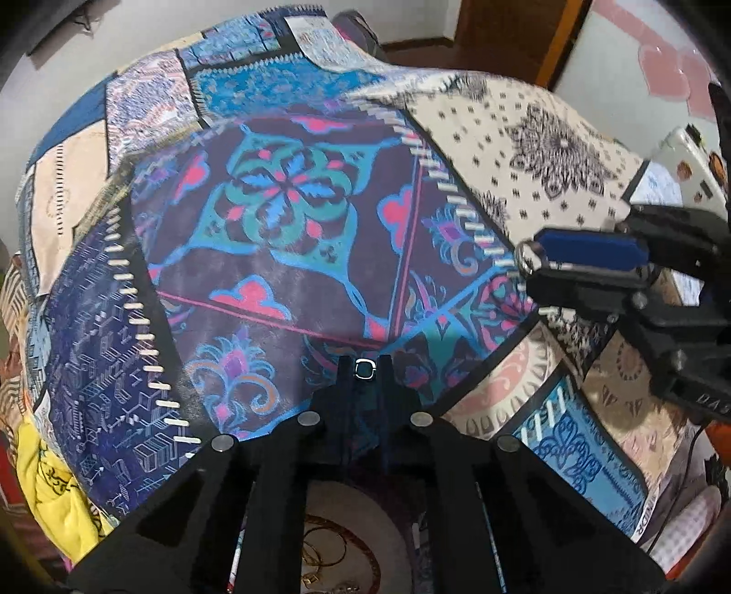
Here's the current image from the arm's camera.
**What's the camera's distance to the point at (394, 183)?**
155 millimeters

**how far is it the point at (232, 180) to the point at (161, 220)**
49 millimeters

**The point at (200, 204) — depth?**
132 millimeters

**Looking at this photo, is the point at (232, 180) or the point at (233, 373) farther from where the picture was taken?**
the point at (232, 180)

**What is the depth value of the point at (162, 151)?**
156 millimeters

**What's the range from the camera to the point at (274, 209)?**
137 millimeters

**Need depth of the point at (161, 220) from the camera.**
127 millimeters

